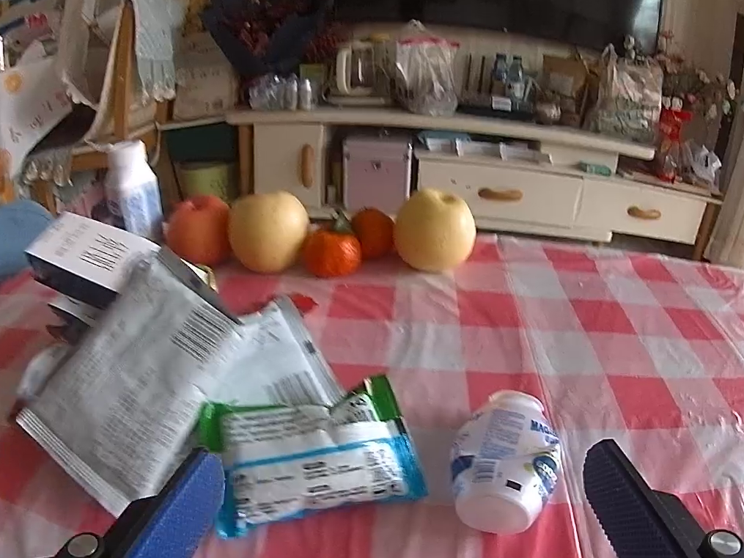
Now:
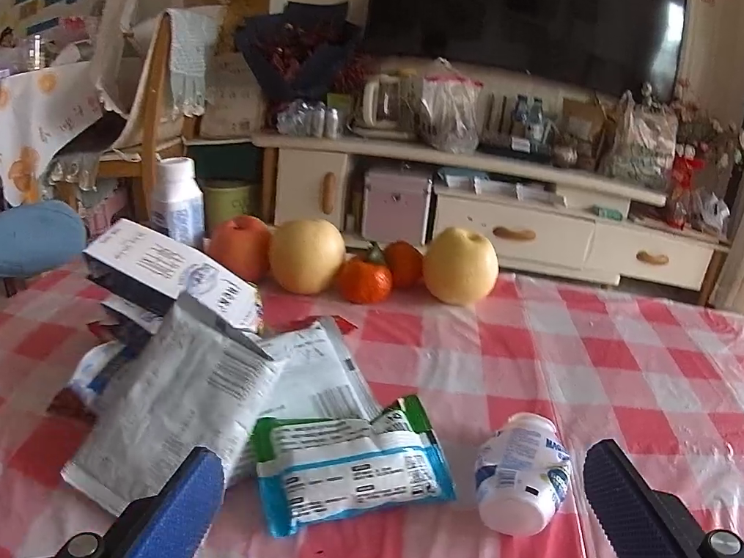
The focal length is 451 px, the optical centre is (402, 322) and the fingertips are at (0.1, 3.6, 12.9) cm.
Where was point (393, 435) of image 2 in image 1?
[353, 428]
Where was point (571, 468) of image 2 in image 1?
[561, 453]
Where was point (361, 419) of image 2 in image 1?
[319, 407]
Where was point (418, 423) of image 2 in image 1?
[386, 409]
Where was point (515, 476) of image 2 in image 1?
[494, 468]
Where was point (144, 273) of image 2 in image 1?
[86, 267]
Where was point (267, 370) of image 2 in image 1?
[218, 359]
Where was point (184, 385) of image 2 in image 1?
[126, 383]
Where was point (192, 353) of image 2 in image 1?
[134, 348]
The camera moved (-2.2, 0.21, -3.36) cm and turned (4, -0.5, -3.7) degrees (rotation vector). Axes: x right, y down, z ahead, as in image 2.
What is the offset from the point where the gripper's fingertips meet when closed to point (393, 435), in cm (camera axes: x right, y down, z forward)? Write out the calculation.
In image 1: (353, 428)
Lens distortion: small
With the camera's turn undone = (353, 428) rotated by (-4, 0.5, 3.7) degrees = (348, 458)
Shift in x = 348 - 393 = -45 px
Pixels from centre = 348 - 402 = -54 px
Depth = (focal length * move right - pixels from centre * move ahead) / shift = (451 * (-2.2) - (-54) * (-3.36)) / (-45) = (-992.2 - 181.44) / (-45) = -1173.64 / (-45) = 26.1 cm
Right of the camera ~ -0.5 cm
Down from the camera ~ 6.7 cm
From the fingertips = (right, down, depth) - fingertips = (-0.5, 6.7, 26.1) - (0.1, 3.6, 12.9) = (-0.6, 3.1, 13.2) cm
Between the fingers? no
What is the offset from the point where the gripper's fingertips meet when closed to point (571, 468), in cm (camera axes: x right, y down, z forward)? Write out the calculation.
In image 1: (561, 453)
Lens distortion: too large to triangulate
Estimated depth ~ 26.4 cm
Right of the camera ~ 10.9 cm
Down from the camera ~ 9.4 cm
From the fingertips = (right, down, depth) - fingertips = (10.9, 9.4, 26.4) - (0.1, 3.6, 12.9) = (10.8, 5.8, 13.5) cm
Between the fingers? no
